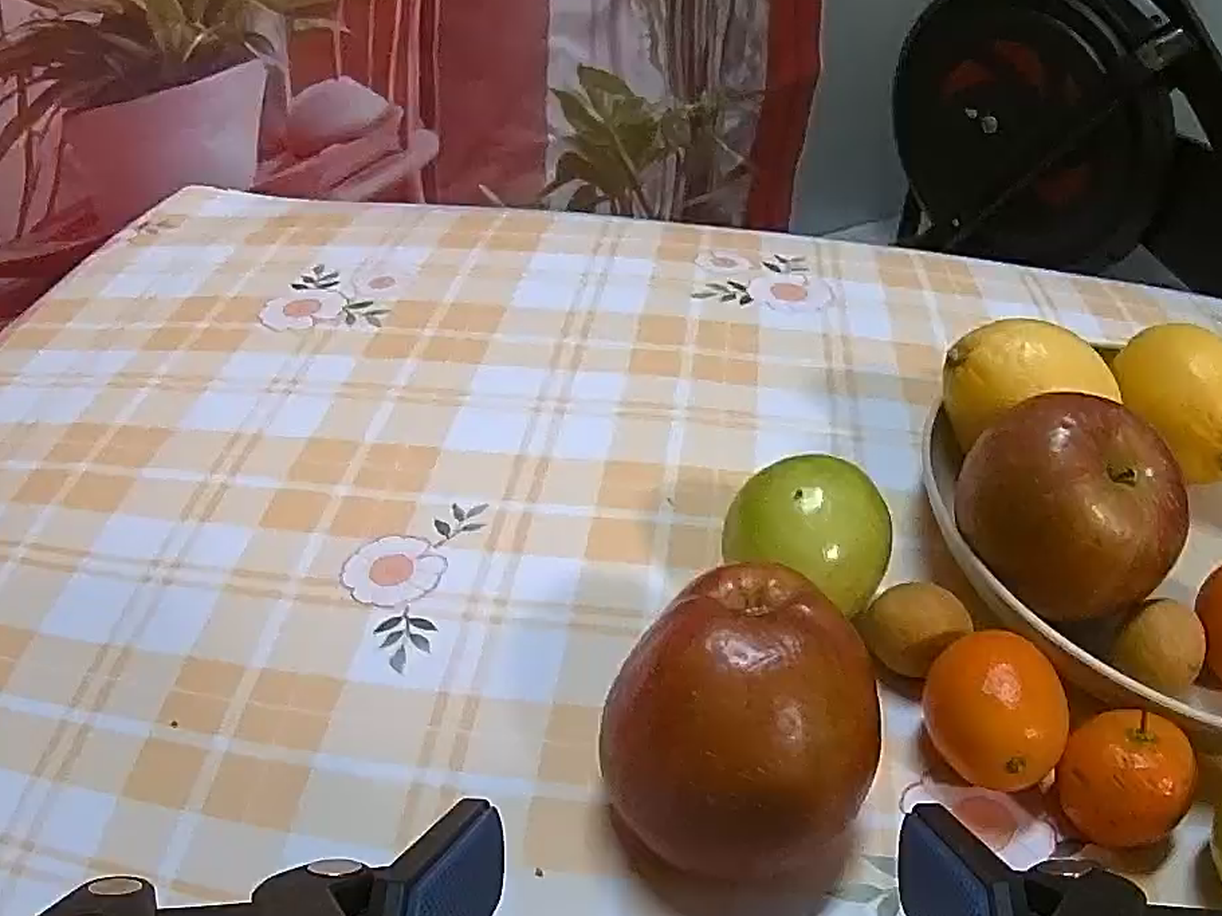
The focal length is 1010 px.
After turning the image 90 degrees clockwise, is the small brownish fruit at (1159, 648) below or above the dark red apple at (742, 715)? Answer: below
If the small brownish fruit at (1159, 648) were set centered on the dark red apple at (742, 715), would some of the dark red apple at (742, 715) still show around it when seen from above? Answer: yes
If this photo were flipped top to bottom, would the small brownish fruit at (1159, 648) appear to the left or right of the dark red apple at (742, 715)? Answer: right
